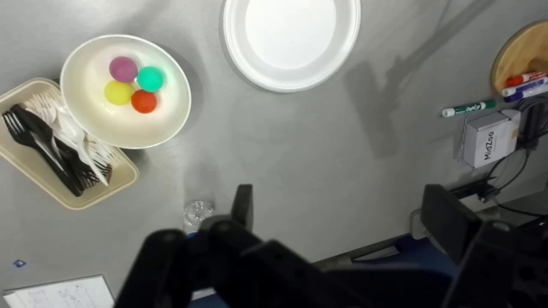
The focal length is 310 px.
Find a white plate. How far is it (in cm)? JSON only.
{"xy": [290, 37], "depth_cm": 52.9}
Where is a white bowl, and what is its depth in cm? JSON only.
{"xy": [130, 129], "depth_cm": 52.4}
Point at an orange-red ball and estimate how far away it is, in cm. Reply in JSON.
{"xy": [143, 99], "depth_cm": 49.6}
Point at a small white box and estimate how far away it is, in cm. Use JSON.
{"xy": [493, 129], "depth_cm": 67.3}
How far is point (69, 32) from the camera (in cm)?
46.5
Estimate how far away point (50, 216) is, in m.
0.613
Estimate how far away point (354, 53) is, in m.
0.567
